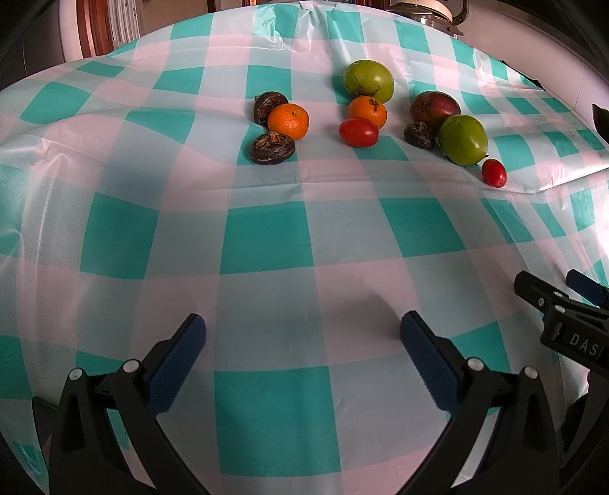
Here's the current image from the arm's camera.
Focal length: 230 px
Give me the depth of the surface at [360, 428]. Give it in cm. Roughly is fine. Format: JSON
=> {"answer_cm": 8}
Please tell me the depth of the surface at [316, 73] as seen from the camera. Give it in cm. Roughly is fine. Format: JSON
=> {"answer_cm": 25}
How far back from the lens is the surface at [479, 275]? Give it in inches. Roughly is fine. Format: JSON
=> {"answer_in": 5}
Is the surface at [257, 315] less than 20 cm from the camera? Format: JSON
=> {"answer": true}
